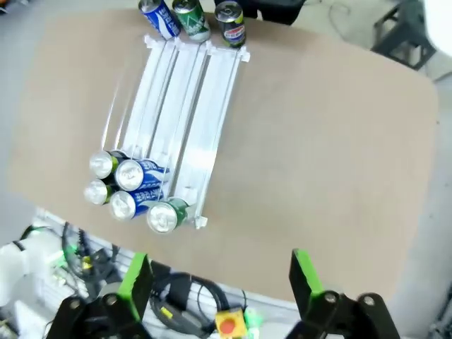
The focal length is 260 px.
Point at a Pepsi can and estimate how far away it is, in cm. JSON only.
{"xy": [128, 205], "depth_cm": 40.6}
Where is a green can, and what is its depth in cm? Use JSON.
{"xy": [188, 10], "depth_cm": 39.6}
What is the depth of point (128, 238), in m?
0.562
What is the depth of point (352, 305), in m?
0.089
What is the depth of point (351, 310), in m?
0.087
